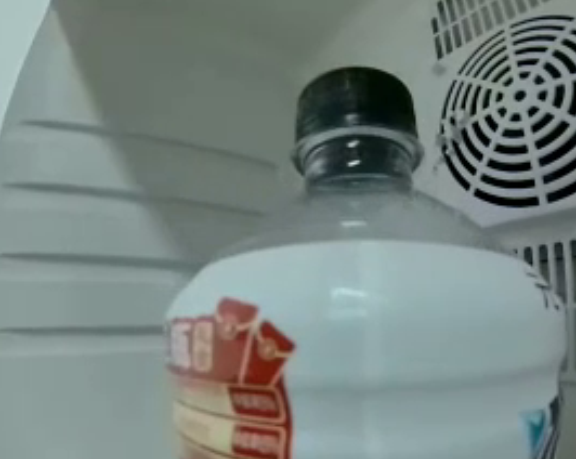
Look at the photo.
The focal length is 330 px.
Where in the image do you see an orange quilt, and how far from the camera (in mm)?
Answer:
No orange quilt in this image
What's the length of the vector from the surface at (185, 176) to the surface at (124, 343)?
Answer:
Approx. 110 mm
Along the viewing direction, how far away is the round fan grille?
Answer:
Approx. 95 mm
